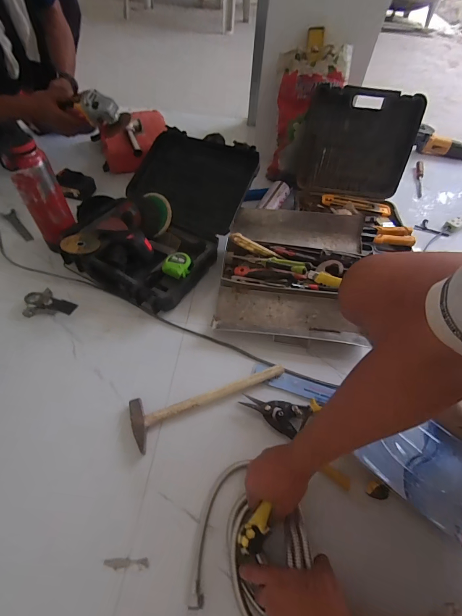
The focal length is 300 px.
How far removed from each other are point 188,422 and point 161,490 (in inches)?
4.58

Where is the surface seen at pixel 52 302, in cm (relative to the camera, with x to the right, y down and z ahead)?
(-41.1, -1.2, 68.6)

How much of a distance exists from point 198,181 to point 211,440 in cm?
71.5

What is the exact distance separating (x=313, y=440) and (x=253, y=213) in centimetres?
63.0

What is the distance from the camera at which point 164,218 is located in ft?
2.67

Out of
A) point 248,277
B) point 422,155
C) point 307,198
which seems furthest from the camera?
point 422,155

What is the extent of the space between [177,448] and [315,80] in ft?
3.44

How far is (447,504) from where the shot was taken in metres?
0.49

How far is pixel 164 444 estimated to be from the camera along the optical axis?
0.54 metres

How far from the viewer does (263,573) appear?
403 millimetres

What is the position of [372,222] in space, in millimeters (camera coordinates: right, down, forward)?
(437, -266, 920)

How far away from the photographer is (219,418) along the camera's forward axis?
57.8 cm

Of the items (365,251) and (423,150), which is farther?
(423,150)

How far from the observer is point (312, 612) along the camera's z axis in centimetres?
35.3

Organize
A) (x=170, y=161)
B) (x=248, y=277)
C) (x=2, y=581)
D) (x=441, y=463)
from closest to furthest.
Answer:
(x=2, y=581) → (x=441, y=463) → (x=248, y=277) → (x=170, y=161)

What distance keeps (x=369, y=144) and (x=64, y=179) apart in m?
0.96

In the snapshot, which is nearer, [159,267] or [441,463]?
[441,463]

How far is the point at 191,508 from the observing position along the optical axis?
0.50 metres

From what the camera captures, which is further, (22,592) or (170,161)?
(170,161)

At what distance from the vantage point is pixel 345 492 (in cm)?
51.3

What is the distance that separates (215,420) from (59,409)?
29.0 cm

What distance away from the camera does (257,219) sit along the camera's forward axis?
84.9cm

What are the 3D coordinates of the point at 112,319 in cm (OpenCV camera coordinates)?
(-27.9, 2.7, 69.9)
